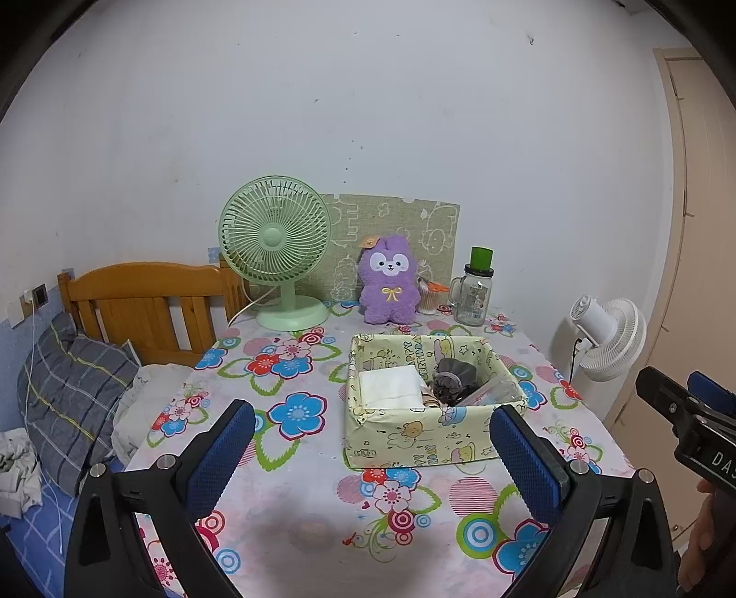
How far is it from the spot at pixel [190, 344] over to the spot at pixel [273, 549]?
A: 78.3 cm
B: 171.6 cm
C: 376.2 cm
A
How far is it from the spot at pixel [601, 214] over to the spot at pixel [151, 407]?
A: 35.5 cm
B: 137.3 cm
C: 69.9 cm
B
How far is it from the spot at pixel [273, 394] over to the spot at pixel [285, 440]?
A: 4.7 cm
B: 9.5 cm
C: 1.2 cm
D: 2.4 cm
B
